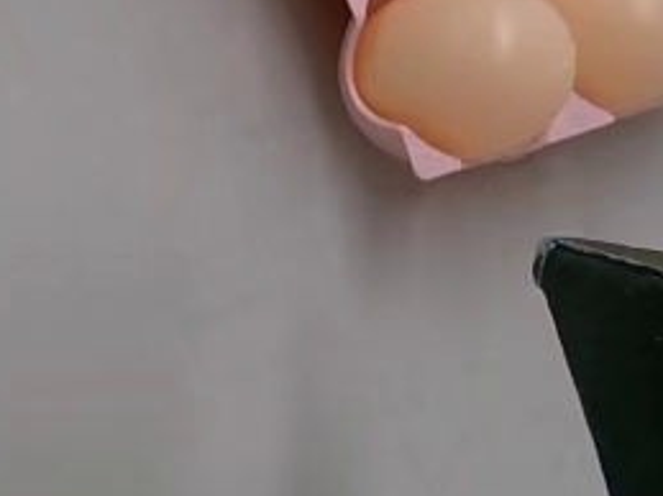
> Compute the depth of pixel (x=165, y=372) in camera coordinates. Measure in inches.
around 7.4in
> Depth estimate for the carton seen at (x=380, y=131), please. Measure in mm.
around 213mm
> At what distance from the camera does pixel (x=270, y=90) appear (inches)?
around 8.9in
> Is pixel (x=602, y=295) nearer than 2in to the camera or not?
no
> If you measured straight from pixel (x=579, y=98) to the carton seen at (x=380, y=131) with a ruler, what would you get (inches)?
around 2.0in
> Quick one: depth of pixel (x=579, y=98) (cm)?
around 23.5cm
